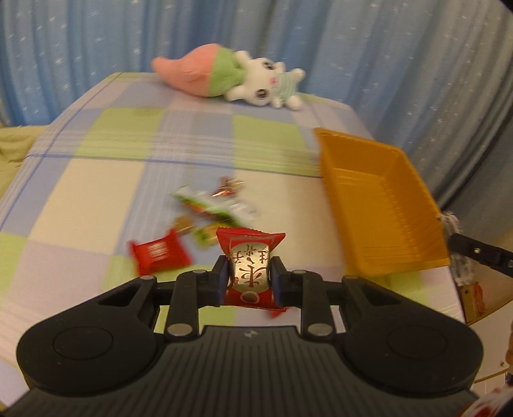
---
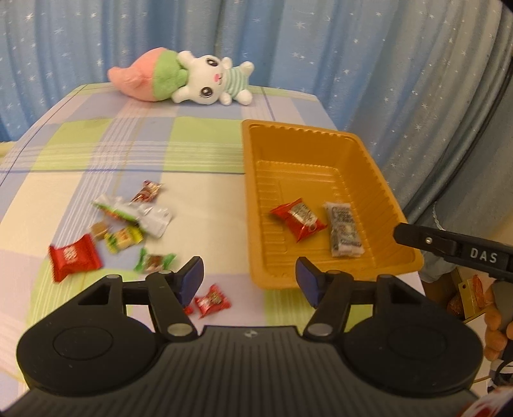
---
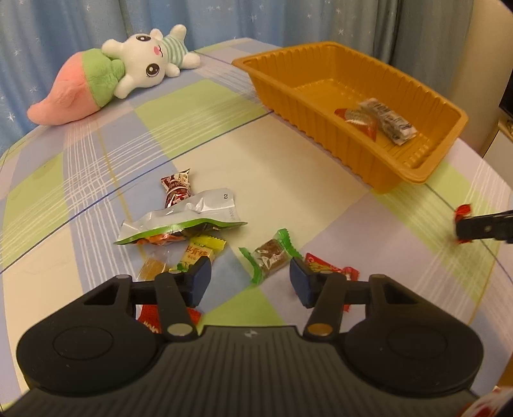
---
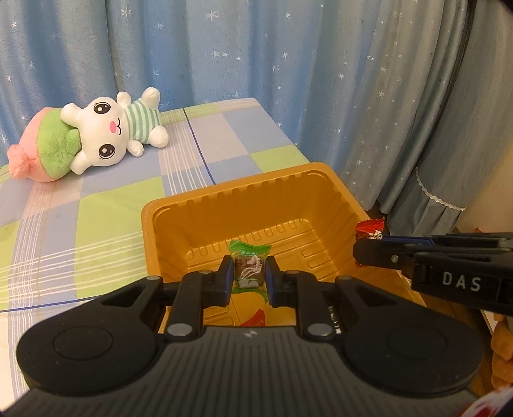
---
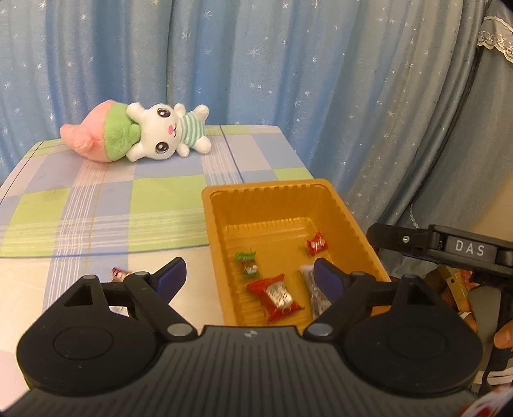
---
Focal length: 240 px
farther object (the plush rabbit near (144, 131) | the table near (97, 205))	plush rabbit
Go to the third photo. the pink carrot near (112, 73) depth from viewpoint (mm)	334
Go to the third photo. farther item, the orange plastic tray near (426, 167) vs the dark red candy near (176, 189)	dark red candy
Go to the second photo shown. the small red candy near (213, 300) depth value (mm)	229
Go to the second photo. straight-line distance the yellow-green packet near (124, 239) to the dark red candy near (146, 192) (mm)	80
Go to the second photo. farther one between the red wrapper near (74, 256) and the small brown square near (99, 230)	small brown square
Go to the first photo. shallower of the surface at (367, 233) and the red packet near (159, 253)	red packet near (159, 253)
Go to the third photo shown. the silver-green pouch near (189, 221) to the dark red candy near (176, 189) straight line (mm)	51
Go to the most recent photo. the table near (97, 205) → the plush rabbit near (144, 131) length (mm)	180
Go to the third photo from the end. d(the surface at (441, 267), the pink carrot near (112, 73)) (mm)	546
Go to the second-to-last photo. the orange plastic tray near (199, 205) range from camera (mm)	240
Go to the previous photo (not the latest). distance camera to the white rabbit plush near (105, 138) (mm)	329
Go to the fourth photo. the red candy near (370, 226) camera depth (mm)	161
